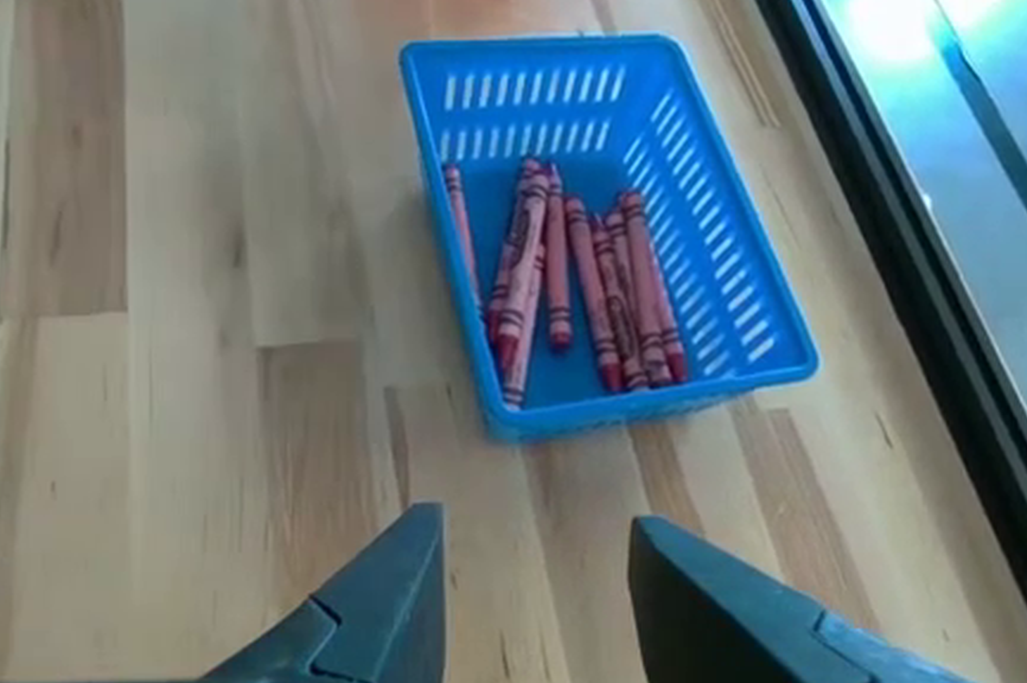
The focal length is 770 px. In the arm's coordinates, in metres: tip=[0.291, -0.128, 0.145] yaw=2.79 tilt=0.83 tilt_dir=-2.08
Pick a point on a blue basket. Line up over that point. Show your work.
Blue basket: pixel (686, 205)
Spot straight below the gripper: (436, 681)
Offset right in the image ≈ 0.088 m
Offset up in the image ≈ 0.175 m
Image right, in the arm's axes = (cos(yaw), sin(yaw)) = (cos(2.79), sin(2.79)) = (-0.939, 0.344)
Image up, in the arm's axes = (-sin(yaw), cos(yaw)) = (-0.344, -0.939)
Move = offset right × image right + offset up × image up = 0.088 × (-0.939, 0.344) + 0.175 × (-0.344, -0.939) = (-0.143, -0.134) m
Goal = tip + move = (0.291, -0.128) + (-0.143, -0.134) = (0.148, -0.262) m
Distance to move = √((-0.143)² + (-0.134)²) = 0.196 m
Already lined up (within 0.02 m)? 0.196 ≥ 0.02, so no
